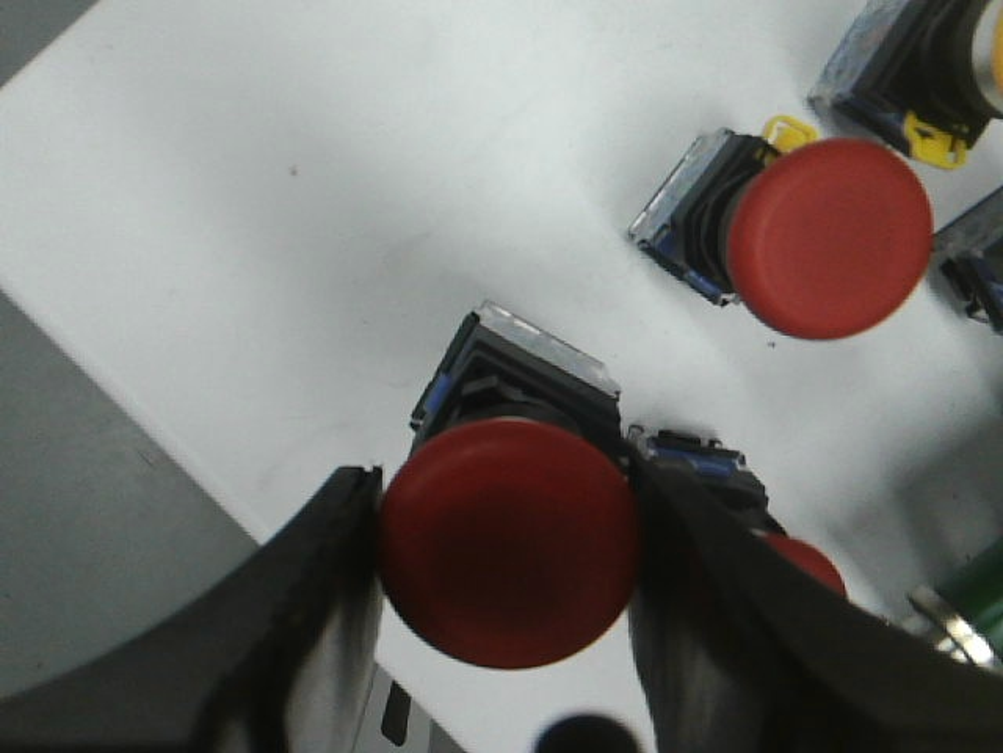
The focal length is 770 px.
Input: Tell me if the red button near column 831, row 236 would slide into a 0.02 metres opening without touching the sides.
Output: No
